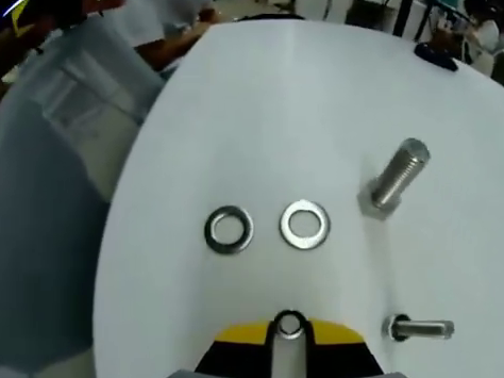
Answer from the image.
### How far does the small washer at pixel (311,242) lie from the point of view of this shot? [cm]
15.2 cm.

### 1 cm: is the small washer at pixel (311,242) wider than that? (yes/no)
Yes.

